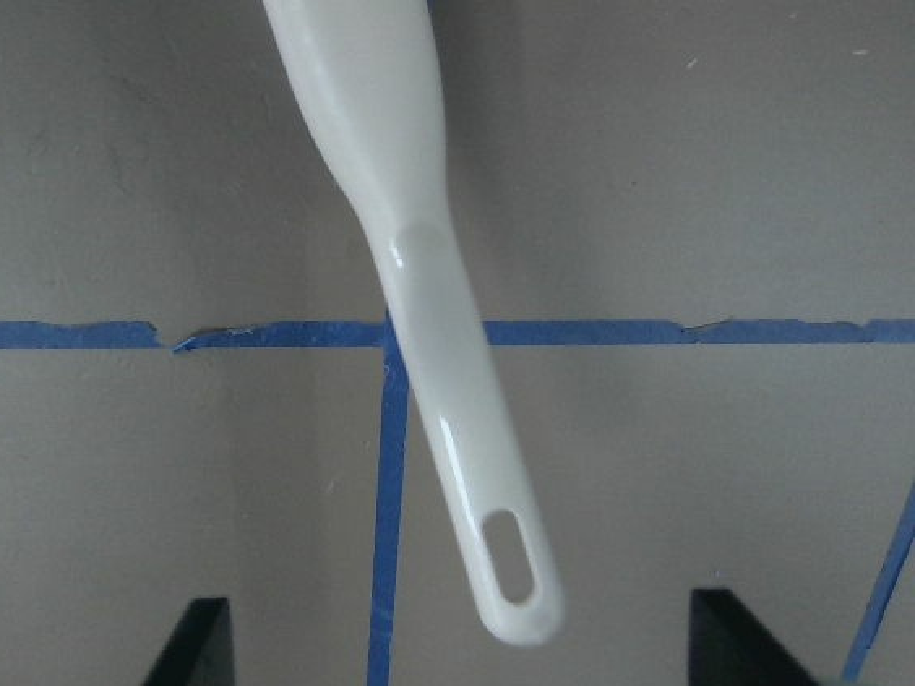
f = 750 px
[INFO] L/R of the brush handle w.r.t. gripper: Left.
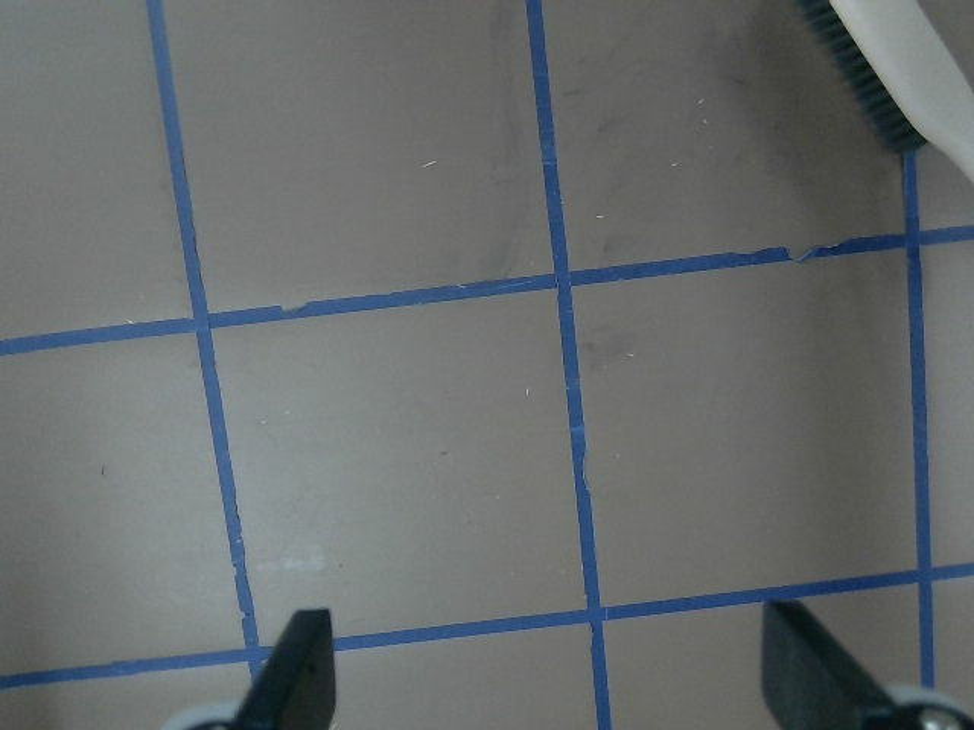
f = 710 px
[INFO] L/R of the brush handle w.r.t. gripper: Right.
